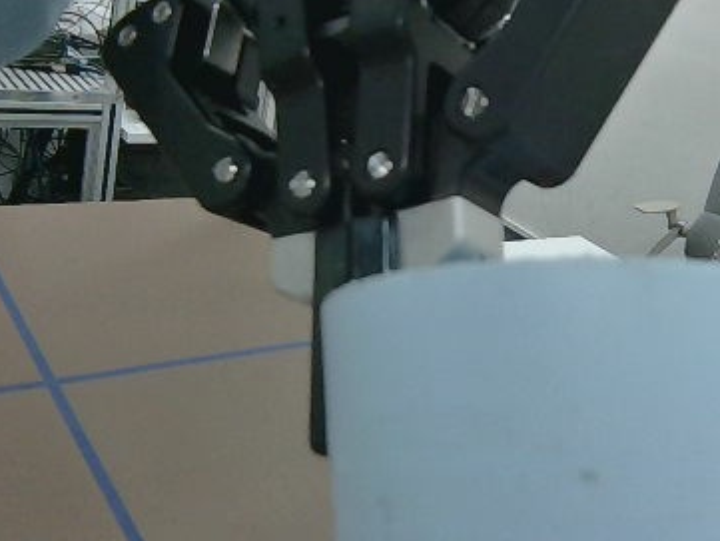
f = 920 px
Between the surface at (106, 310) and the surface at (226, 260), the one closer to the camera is the surface at (106, 310).
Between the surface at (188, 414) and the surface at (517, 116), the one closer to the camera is the surface at (517, 116).
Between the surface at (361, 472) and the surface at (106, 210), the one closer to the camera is the surface at (361, 472).
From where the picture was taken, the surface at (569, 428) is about 105 millimetres away.
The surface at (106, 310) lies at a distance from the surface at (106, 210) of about 271 millimetres.
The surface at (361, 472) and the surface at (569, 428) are 31 millimetres apart.
